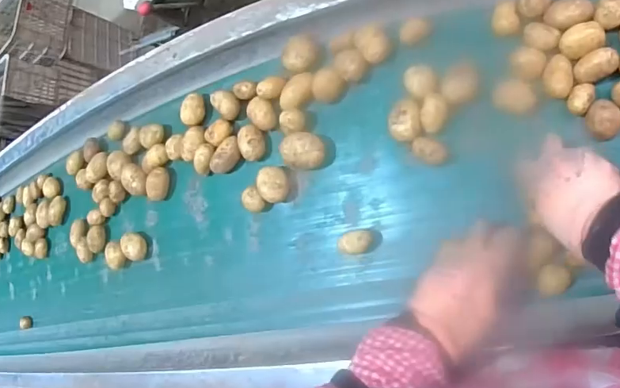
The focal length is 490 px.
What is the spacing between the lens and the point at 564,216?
1.152 feet

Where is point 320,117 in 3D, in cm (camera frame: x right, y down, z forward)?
(1.0, -9.4, 60.9)

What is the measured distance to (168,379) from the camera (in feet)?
2.112

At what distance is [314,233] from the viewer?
614mm

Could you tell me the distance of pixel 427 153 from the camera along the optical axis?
20.56 inches

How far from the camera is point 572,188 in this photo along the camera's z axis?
360 mm

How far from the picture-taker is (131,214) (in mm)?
760

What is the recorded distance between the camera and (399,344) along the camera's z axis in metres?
0.400

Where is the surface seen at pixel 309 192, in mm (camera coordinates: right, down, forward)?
(-1, -2, 618)

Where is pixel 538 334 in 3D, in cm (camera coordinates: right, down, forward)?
(24.2, 15.2, 46.9)

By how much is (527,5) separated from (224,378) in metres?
0.569

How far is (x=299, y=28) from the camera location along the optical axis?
599mm

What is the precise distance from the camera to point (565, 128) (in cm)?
46.1
